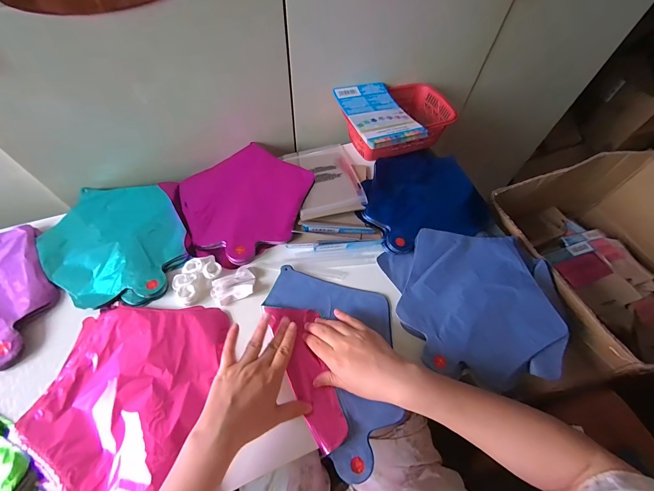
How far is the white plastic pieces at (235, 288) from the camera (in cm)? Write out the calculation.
Endpoints: (212, 297), (255, 276)
Actual size: about 7.3 cm
Size in the image = sqrt((255 - 212)^2 + (297 - 276)^2) = 48 px
Focal length: about 290 px
Depth = focal length * actual size / size in the image = 290 * 7.3 / 48 = 44.1 cm
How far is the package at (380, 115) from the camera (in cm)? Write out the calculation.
Endpoints: (333, 89), (427, 135)
Actual size: about 19.6 cm
Size in the image = sqrt((427 - 333)^2 + (135 - 89)^2) = 105 px
Depth = focal length * actual size / size in the image = 290 * 19.6 / 105 = 54.1 cm
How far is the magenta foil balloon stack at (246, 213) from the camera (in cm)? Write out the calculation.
Endpoints: (184, 236), (314, 180)
Actual size: about 25.4 cm
Size in the image = sqrt((314 - 184)^2 + (236 - 180)^2) = 142 px
Depth = focal length * actual size / size in the image = 290 * 25.4 / 142 = 51.9 cm
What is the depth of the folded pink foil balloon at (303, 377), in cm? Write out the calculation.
Endpoints: (288, 308), (337, 448)
Actual size: about 19.8 cm
Size in the image = sqrt((337 - 288)^2 + (448 - 308)^2) = 148 px
Depth = focal length * actual size / size in the image = 290 * 19.8 / 148 = 38.8 cm
